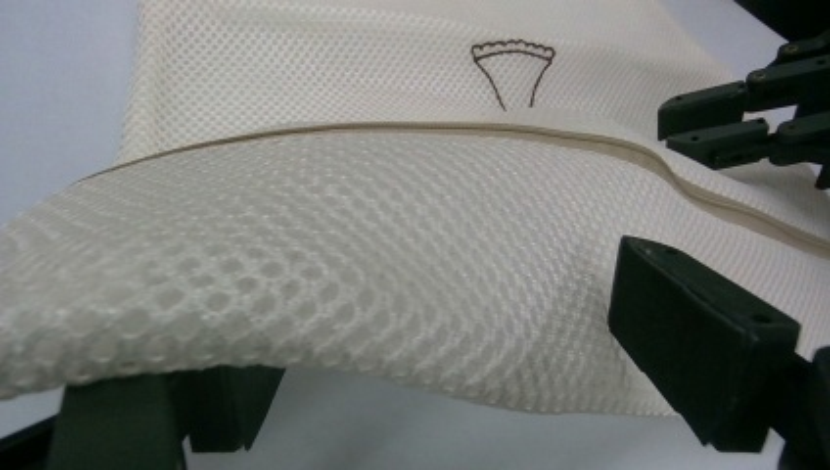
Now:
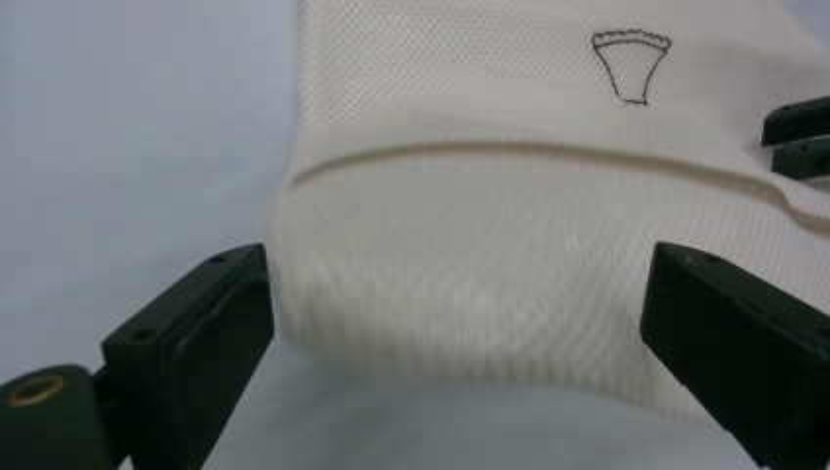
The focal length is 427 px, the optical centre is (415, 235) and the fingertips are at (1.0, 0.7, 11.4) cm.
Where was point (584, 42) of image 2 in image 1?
[462, 54]
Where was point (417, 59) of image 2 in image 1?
[276, 79]
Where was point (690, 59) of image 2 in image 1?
[576, 68]
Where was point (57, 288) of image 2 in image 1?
out of view
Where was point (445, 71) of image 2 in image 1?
[308, 91]
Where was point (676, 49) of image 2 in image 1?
[560, 59]
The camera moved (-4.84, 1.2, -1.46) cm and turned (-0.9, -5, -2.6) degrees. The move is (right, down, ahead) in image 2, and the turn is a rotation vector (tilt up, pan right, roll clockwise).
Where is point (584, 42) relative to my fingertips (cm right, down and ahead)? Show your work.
In image 1: (462, 54)
Lens distortion: small
With the camera's turn undone = (462, 54) rotated by (0.9, 5, 2.6) degrees = (509, 47)
Parallax in x = 509 - 584 = -75 px
Pixels from centre = 509 - 415 = 94 px
Depth = (focal length × move right - pixels from centre × move ahead) / parallax = (427 × (-4.84) - 94 × (-1.46)) / (-75) = (-2066.68 - (-137.24)) / (-75) = -1929.44 / (-75) = 25.7 cm
Right of the camera ≈ 10.3 cm
Down from the camera ≈ -11.8 cm
From the fingertips = (right, down, depth) - fingertips = (10.3, -11.8, 25.7) - (1.0, 0.7, 11.4) = (9.3, -12.5, 14.3) cm
If I closed now, would that point be between the fingertips? no
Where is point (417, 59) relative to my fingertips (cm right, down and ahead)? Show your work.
In image 1: (276, 79)
Lens distortion: small
With the camera's turn undone = (276, 79) rotated by (0.9, 5, 2.6) degrees = (323, 70)
Parallax in x = 323 - 417 = -94 px
Pixels from centre = 323 - 415 = -92 px
Depth = (focal length × move right - pixels from centre × move ahead) / parallax = (427 × (-4.84) - (-92) × (-1.46)) / (-94) = (-2066.68 - 134.32) / (-94) = -2201 / (-94) = 23.4 cm
Right of the camera = (x - centre x) × depth / focal length = (417 - 415) × 23.4 / 427 = 0.1 cm
Down from the camera = (y - centre y) × depth / focal length = (59 - 235) × 23.4 / 427 = -9.6 cm
From the fingertips = (right, down, depth) - fingertips = (0.1, -9.6, 23.4) - (1.0, 0.7, 11.4) = (-0.9, -10.3, 12.0) cm
If I closed now, would that point be between the fingertips? no
